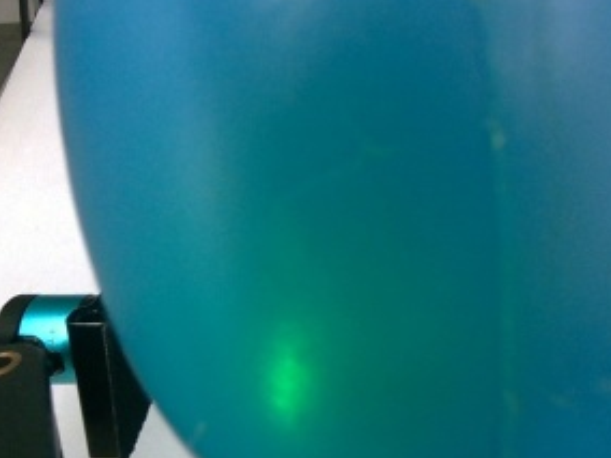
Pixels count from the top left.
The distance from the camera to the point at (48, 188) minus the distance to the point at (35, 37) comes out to -81 millimetres.
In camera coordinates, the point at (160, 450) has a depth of 161 millimetres.
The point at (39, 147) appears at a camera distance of 252 millimetres.
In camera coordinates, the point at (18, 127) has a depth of 262 millimetres.
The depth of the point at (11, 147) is 252 millimetres.
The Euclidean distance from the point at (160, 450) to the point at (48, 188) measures 148 millimetres.
